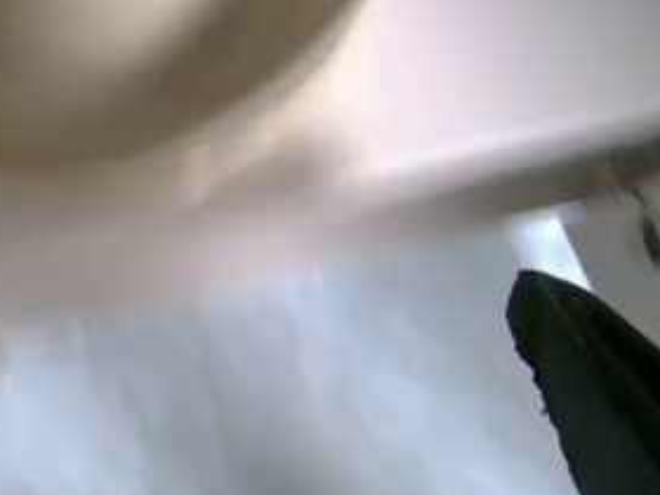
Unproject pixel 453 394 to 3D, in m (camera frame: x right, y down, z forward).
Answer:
(0.095, 0.118, 0.640)

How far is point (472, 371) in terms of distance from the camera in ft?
2.107

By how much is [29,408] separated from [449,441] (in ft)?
1.155

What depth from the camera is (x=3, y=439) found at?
0.627 m

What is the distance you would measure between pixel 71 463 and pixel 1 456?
65 mm

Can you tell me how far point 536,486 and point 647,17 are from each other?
0.479 meters

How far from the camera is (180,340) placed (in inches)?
25.16

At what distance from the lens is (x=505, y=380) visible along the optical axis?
25.26 inches

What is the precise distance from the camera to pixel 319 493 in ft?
2.066

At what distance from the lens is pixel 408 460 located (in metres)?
0.634

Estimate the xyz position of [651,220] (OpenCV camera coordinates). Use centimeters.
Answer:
(15.3, -1.2, 41.8)

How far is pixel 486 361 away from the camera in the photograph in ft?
2.110

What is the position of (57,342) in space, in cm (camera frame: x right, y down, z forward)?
(-23.6, 8.2, 64.0)

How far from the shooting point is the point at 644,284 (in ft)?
1.473

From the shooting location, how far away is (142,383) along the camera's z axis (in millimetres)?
635
